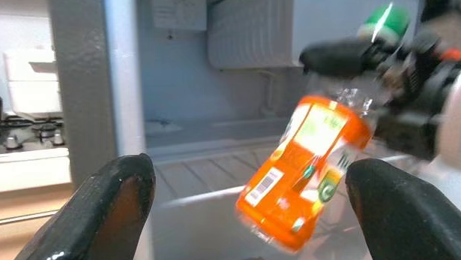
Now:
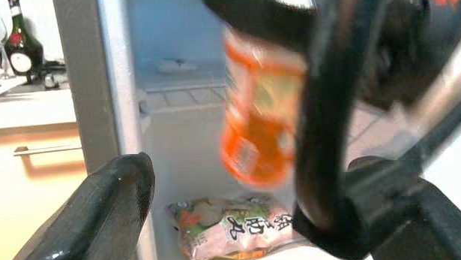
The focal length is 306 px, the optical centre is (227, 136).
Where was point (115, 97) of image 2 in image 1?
hidden
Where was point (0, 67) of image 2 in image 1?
out of view
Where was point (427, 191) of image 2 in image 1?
on the gripper
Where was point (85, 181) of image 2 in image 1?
on the gripper
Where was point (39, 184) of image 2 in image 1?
out of view
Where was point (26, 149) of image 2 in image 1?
out of view
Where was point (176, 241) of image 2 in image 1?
out of view
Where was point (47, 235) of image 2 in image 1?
on the gripper
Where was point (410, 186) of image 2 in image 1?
on the gripper
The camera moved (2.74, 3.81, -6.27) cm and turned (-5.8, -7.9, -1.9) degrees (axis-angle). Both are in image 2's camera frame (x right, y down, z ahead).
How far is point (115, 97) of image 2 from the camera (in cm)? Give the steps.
In image 1: hidden, so can't triangulate
Estimated depth ≈ 17.7 cm
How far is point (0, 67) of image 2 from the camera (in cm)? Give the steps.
In image 1: out of view, so can't triangulate
Estimated depth ≈ 90.6 cm
